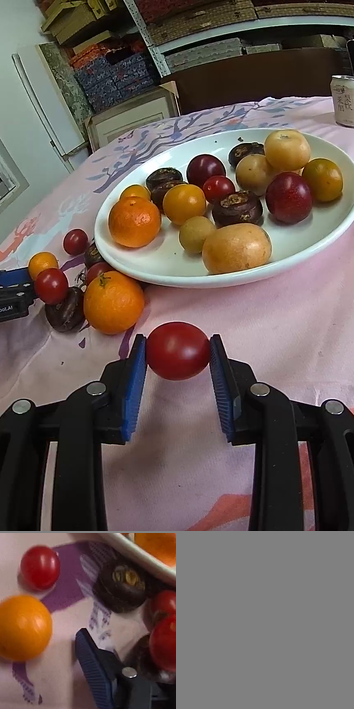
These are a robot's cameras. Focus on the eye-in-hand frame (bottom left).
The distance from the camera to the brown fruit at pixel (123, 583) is 14.1 cm.
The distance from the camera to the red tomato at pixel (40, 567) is 12.4 cm.
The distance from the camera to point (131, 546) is 13.5 cm.
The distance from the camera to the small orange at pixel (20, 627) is 9.4 cm.
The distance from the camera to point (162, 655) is 10.0 cm.
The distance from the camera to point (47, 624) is 10.5 cm.
